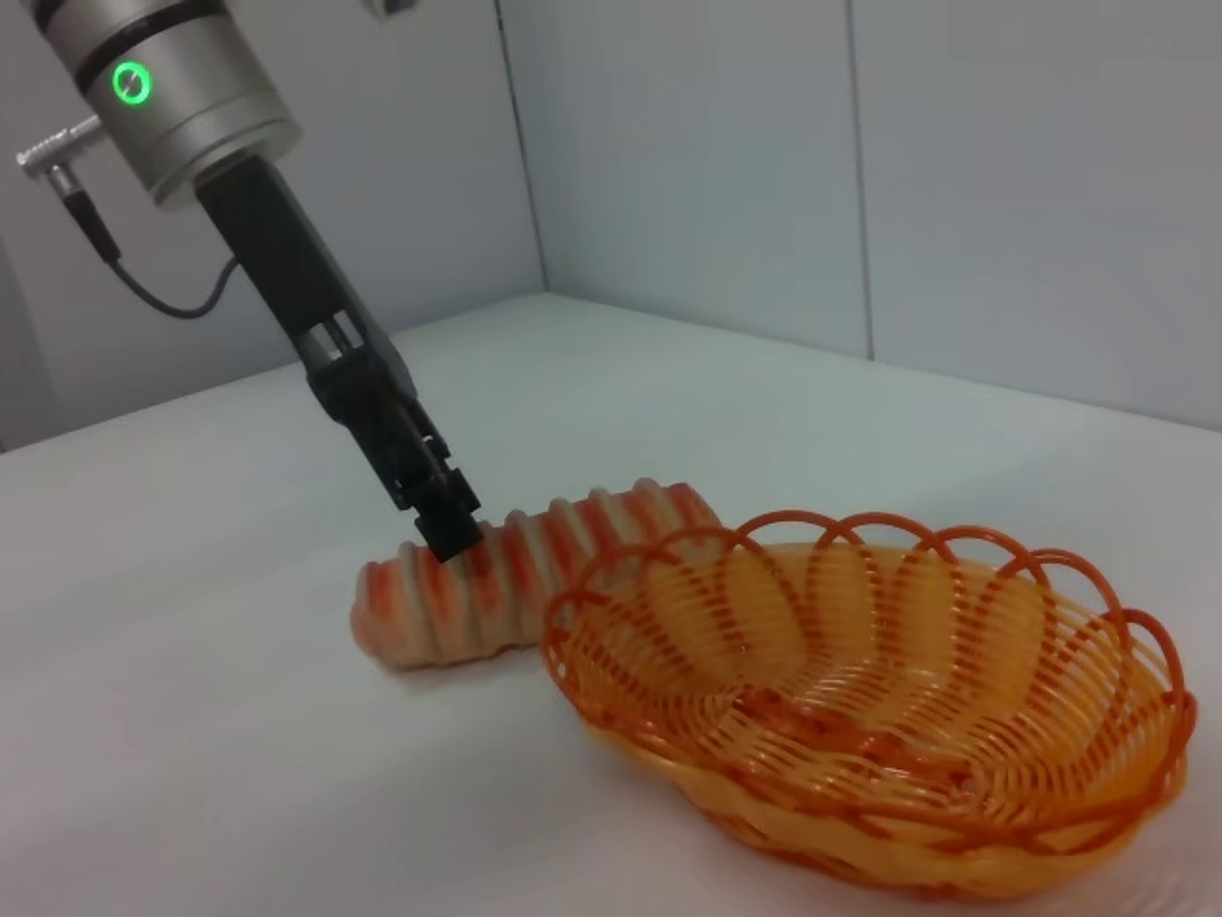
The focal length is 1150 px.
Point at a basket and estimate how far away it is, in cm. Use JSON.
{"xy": [892, 717], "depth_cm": 36.2}
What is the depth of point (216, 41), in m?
0.370
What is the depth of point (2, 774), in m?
0.423
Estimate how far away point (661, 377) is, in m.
0.748
